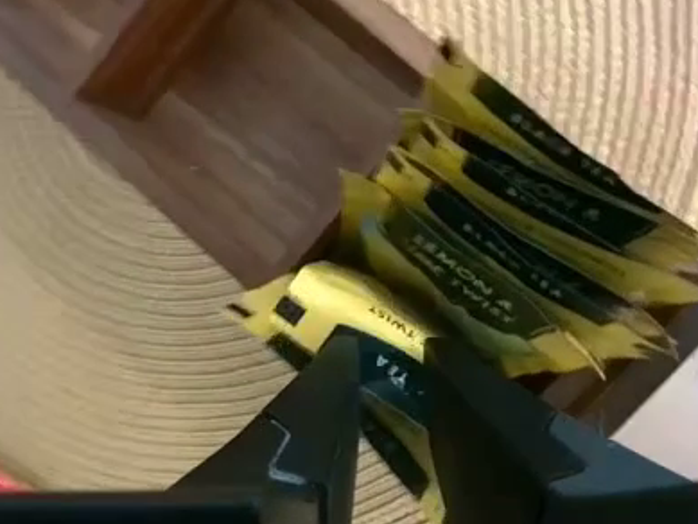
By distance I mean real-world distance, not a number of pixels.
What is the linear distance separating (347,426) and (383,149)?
0.411 feet

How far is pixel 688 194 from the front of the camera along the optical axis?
0.18 m

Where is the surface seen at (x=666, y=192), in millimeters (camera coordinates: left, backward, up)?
(-100, -184, 22)

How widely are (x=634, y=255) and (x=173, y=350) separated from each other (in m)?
0.15

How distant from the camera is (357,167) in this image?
190mm

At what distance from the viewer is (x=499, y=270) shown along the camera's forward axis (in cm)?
12.3

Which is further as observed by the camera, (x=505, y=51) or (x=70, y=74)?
(x=505, y=51)

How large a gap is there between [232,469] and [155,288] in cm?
15.8

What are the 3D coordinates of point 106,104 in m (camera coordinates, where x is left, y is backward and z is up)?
(0.072, -0.172, 0.046)

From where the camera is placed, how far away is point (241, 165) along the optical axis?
0.640 feet

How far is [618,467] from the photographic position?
0.06 meters

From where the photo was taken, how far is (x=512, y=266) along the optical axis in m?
0.12

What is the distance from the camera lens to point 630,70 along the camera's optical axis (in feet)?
0.60

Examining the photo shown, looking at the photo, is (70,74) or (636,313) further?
(70,74)

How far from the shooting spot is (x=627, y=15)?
185 mm

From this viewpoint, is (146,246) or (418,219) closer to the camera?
(418,219)

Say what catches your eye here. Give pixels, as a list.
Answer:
- yellow sachet (320, 309)

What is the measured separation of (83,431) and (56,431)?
1.1 centimetres
